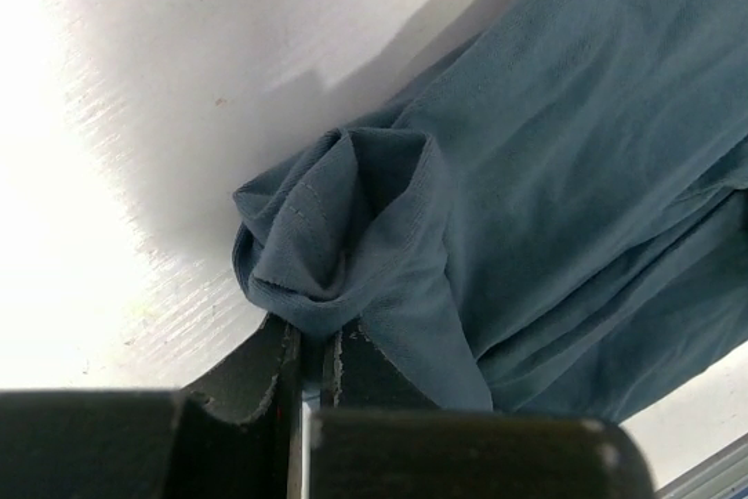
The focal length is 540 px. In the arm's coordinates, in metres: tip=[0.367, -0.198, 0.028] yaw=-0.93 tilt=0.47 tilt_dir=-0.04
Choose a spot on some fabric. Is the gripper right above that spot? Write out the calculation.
Fabric: pixel (551, 230)
Where the gripper would land: (309, 268)
Offset right in the image ≈ 0.076 m
Offset up in the image ≈ 0.007 m
Image right, in the arm's axes = (cos(yaw), sin(yaw)) = (cos(-0.93), sin(-0.93)) = (0.598, -0.802)
Image up, in the arm's axes = (-sin(yaw), cos(yaw)) = (0.802, 0.598)
Move = offset right × image right + offset up × image up = 0.076 × (0.598, -0.802) + 0.007 × (0.802, 0.598) = (0.051, -0.057) m
Goal = tip + move = (0.367, -0.198) + (0.051, -0.057) = (0.418, -0.255) m
Length of the move = √(0.051² + (-0.057)²) = 0.076 m
Lined up (within 0.02 m)? 0.076 ≥ 0.02, so no
